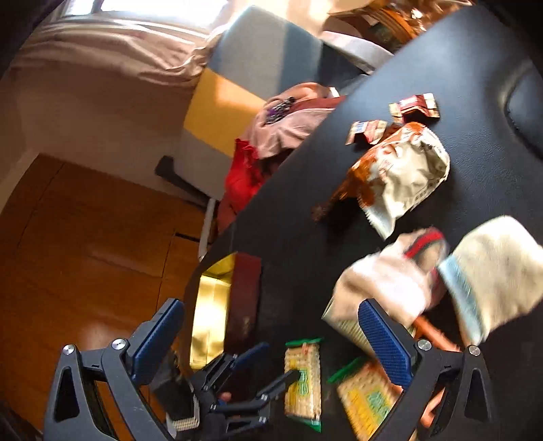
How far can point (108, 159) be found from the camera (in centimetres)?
127.6

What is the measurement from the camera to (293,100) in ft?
1.881

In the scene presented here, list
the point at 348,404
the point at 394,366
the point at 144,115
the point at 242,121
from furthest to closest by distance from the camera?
the point at 144,115
the point at 242,121
the point at 348,404
the point at 394,366

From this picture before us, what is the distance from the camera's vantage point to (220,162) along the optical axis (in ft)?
3.580

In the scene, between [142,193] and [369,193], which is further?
[142,193]

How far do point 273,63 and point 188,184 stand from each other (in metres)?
0.998

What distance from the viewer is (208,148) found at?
1.036 metres

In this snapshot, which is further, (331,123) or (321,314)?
(331,123)

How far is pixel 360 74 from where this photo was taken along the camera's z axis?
0.588m

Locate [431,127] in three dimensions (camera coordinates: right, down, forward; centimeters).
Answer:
(17.7, -12.1, 15.5)

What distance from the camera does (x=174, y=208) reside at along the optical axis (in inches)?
66.57

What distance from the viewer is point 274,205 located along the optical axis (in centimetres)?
43.5

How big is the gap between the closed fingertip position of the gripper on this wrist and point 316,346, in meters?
0.128

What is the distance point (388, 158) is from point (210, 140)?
1041 millimetres

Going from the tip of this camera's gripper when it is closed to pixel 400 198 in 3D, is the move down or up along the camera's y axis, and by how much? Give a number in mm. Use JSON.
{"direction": "up", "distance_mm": 69}

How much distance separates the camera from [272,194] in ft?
1.508

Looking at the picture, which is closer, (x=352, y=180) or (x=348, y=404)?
(x=348, y=404)

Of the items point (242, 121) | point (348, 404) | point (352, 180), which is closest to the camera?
point (348, 404)

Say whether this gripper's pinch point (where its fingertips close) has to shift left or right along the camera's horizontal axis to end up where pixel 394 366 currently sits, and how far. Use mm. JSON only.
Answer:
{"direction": "right", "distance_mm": 50}

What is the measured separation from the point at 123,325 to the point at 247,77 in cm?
161.5

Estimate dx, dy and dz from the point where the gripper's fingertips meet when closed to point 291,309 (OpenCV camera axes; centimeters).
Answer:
(2.8, 6.6, 15.9)

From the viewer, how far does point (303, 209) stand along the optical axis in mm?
334

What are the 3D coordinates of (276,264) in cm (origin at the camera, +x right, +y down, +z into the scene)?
(0.9, 4.7, 36.1)

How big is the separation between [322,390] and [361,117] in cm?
37.7

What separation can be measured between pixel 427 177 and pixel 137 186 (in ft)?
6.583

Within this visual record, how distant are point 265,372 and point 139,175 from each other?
5.913 feet

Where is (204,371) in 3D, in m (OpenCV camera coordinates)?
(-0.090, 0.181, 0.229)
